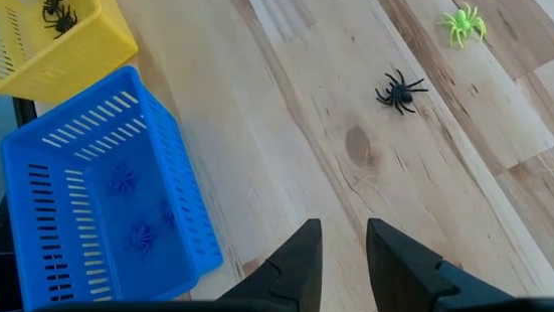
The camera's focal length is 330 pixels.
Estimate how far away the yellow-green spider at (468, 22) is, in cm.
23.4
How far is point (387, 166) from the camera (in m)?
0.222
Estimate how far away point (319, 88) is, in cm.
24.5
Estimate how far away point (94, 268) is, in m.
0.239
